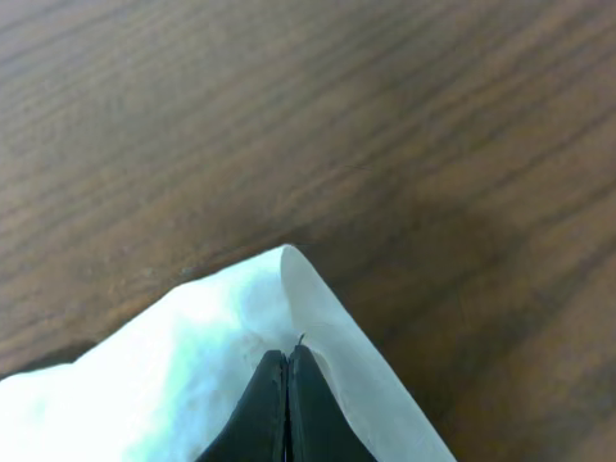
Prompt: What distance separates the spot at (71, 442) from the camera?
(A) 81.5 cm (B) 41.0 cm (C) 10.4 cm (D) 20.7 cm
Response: C

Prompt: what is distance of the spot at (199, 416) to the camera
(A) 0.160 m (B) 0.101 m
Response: B

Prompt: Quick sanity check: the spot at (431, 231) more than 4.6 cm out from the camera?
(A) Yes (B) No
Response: A

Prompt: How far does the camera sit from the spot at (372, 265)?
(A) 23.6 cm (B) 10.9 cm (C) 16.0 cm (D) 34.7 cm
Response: B

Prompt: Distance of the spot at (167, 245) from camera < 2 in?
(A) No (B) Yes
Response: A

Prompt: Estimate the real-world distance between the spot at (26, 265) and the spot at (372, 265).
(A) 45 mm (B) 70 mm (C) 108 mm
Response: C

